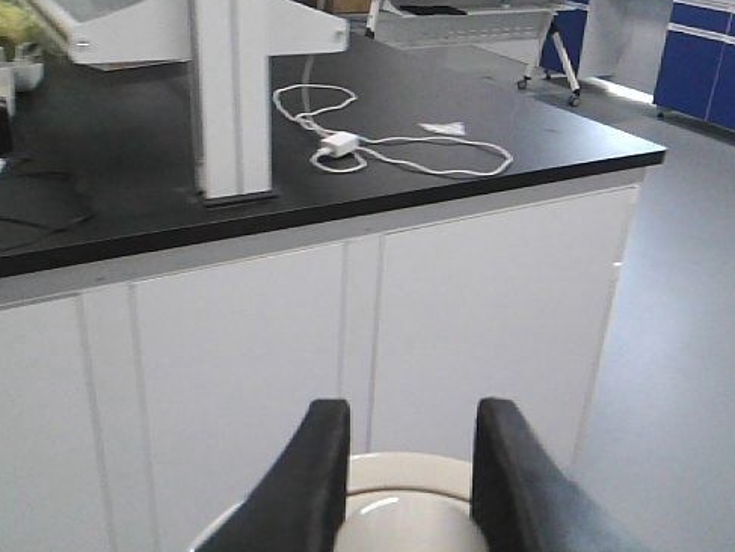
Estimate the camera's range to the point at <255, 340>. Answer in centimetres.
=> It's 103.9 centimetres away.
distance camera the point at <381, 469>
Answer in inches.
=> Depth: 5.9 inches.
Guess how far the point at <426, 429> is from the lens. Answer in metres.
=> Approximately 1.303 metres.
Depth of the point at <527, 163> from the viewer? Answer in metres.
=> Around 1.175 metres.
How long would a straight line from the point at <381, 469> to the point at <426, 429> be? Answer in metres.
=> About 1.179 metres, straight-line.
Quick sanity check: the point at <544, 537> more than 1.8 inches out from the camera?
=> Yep
